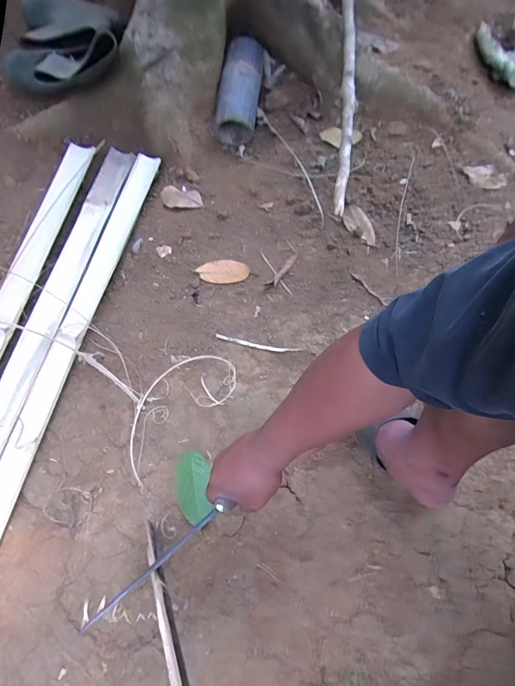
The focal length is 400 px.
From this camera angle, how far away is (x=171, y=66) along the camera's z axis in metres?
0.876

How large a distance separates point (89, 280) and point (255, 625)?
674mm

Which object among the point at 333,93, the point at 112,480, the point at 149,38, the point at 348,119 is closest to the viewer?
the point at 112,480

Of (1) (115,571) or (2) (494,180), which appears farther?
(2) (494,180)

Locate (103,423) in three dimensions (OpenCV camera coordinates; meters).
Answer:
(-0.279, 0.147, 0.718)

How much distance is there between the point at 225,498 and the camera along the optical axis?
1.679 ft

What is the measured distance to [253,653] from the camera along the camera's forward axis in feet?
1.927

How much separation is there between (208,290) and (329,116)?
1.777 feet

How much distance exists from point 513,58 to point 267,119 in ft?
1.996

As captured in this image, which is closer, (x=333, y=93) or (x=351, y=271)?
(x=351, y=271)

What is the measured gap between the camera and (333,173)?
91.3 centimetres

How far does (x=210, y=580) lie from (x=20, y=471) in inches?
14.50

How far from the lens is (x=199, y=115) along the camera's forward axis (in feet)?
3.144

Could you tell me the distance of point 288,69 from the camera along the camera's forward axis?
3.474ft

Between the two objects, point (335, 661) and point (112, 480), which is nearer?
point (335, 661)

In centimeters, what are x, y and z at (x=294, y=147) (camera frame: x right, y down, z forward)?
(9.1, -47.7, 97.6)

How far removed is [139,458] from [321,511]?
320 millimetres

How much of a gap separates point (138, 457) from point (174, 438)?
69 mm

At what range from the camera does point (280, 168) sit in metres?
0.944

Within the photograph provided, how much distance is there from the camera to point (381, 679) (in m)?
0.564

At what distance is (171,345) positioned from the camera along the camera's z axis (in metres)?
0.784

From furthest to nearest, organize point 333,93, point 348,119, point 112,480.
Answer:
point 333,93 → point 348,119 → point 112,480

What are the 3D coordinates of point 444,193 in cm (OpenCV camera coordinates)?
(42.0, -33.5, 90.0)
